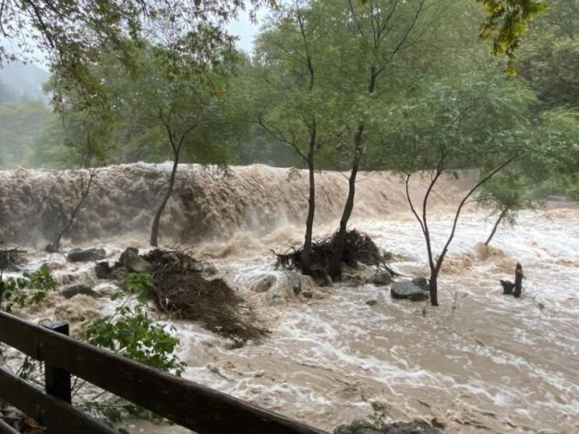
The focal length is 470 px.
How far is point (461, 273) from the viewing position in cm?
1294

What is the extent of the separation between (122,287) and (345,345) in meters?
3.90

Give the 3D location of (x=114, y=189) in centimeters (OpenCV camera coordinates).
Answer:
(-544, -85, 1467)

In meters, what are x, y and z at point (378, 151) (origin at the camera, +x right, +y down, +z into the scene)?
(1.84, -1.35, 9.73)

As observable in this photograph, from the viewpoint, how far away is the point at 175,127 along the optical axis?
41.6 ft

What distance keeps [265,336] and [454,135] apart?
193 inches

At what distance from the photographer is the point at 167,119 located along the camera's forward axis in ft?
40.4

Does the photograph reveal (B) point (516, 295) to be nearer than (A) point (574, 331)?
No

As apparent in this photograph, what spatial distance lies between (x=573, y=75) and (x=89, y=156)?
22434 millimetres

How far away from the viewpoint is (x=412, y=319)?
29.9ft

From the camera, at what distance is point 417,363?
23.2 ft

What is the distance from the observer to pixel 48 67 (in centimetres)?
648

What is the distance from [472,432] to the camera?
513cm

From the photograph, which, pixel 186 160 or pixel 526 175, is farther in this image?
pixel 186 160

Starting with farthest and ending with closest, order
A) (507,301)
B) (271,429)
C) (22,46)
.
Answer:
(507,301) > (22,46) > (271,429)

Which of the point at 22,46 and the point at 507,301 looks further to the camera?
the point at 507,301

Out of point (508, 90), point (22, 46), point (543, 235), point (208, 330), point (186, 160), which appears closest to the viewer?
point (22, 46)

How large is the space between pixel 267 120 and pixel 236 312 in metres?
4.74

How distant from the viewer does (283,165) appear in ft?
95.9

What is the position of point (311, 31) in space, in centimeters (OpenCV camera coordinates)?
(50, -417, 1056)

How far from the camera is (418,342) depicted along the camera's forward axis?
26.0 feet

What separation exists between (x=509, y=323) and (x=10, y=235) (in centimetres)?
1232

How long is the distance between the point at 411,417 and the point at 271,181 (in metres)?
13.0
